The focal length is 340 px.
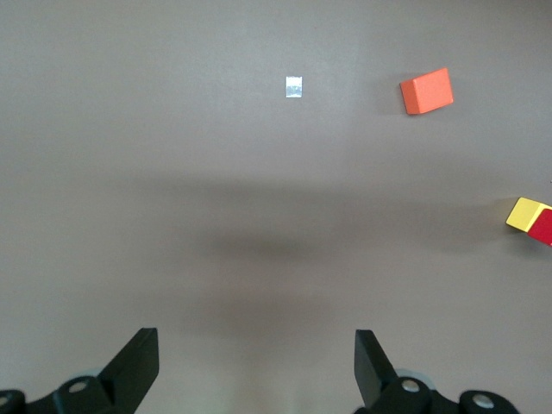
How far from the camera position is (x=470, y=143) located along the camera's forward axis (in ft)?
1.743

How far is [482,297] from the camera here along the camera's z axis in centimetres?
60.4

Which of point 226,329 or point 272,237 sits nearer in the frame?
point 272,237

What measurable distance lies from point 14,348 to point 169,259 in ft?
1.128

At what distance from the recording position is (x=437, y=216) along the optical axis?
0.562m

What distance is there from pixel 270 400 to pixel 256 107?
0.550 metres

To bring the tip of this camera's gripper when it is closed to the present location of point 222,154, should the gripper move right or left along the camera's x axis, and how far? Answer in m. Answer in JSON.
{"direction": "left", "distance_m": 0.079}

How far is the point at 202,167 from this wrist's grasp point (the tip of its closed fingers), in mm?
405

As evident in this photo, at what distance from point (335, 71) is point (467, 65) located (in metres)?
0.201

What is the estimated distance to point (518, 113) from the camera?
1.708 feet

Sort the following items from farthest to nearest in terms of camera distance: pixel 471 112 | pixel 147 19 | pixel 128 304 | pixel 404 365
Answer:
pixel 404 365 > pixel 128 304 > pixel 471 112 > pixel 147 19

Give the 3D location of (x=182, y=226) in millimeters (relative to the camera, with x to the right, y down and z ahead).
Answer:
(-160, 26, 555)

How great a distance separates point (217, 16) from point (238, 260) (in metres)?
0.377

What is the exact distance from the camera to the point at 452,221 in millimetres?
564

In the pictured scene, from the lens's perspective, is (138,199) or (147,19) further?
(138,199)

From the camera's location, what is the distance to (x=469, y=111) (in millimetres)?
518

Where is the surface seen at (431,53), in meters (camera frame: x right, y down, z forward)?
(0.228, -0.236, 0.495)

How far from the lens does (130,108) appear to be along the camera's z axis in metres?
0.504

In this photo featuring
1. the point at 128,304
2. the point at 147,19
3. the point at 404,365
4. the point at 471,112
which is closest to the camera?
the point at 147,19

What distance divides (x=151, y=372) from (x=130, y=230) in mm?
457

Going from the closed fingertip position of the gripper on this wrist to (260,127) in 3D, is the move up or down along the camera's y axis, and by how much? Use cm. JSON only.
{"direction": "up", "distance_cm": 19.1}

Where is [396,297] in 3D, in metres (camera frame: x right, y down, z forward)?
(0.212, 0.157, 0.600)

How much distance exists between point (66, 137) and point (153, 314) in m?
0.327

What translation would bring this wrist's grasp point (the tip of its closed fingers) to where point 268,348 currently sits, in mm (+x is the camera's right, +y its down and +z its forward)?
(-8, 195, 456)

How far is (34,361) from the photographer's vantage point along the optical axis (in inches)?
24.20

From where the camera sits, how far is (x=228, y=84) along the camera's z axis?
1.639 ft

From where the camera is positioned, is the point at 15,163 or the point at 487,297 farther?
the point at 487,297
